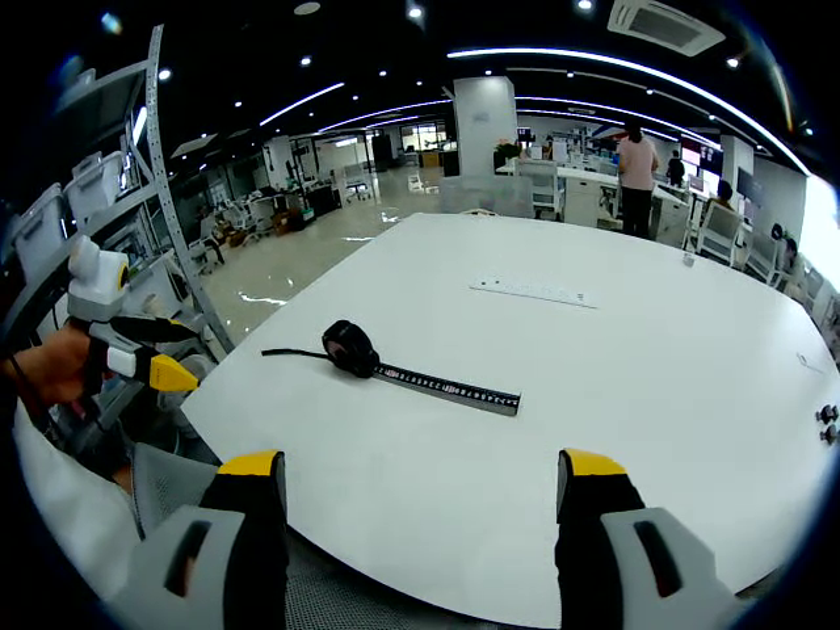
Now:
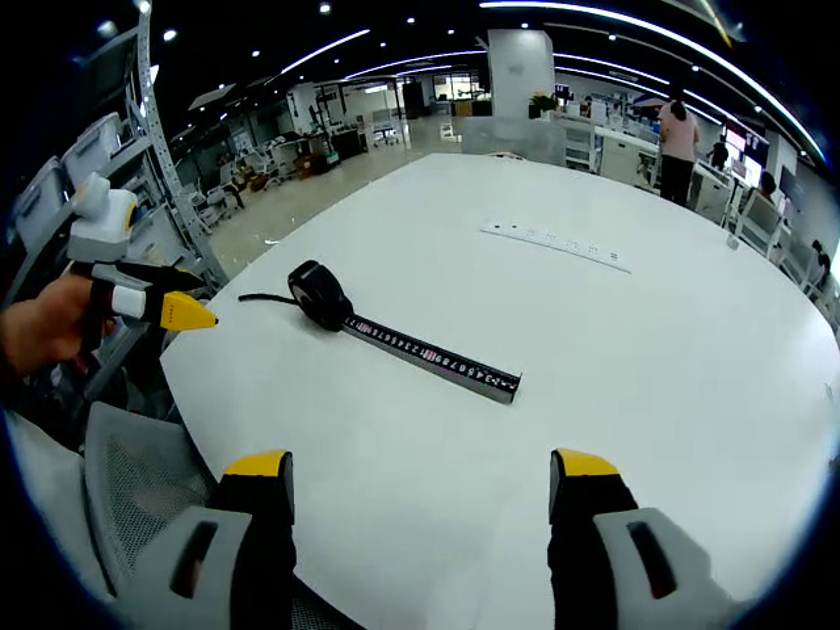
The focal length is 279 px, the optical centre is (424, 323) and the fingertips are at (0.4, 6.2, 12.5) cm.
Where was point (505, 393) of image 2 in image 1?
[510, 408]
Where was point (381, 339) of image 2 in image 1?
[407, 381]
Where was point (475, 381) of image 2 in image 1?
[487, 403]
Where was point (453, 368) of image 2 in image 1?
[469, 395]
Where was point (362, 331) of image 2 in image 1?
[391, 376]
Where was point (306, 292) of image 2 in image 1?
[343, 346]
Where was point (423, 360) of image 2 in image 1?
[444, 393]
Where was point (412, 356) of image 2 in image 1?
[435, 391]
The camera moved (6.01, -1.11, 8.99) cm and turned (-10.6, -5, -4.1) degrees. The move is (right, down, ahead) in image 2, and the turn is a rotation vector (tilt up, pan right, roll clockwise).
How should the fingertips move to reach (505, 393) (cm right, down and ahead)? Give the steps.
In image 1: (510, 408)
Lens distortion: too large to triangulate
Depth by eye ≈ 25.7 cm
Right of the camera ≈ 7.8 cm
Down from the camera ≈ 6.7 cm
From the fingertips = (right, down, depth) - fingertips = (7.8, 6.7, 25.7) - (0.4, 6.2, 12.5) = (7.4, 0.5, 13.2) cm
Would the fingertips close on that exact spot? no
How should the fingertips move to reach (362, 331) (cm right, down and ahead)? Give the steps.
In image 1: (391, 376)
Lens distortion: small
Corrected for the turn = (391, 376) rotated by (10.6, 5, 4.1) degrees = (414, 322)
Disparity in x = 414 - 362 = 52 px
Pixels from centre = 414 - 424 = -10 px
Depth = (focal length · move right - pixels from centre · move ahead) / disparity = (279 · 6.01 - (-10) · 8.99) / 52 = (1676.79 - (-89.9)) / 52 = 1766.69 / 52 = 34.0 cm
Right of the camera ≈ -7.7 cm
Down from the camera ≈ 0.9 cm
From the fingertips = (right, down, depth) - fingertips = (-7.7, 0.9, 34.0) - (0.4, 6.2, 12.5) = (-8.1, -5.3, 21.5) cm
Would the fingertips close on that exact spot? no
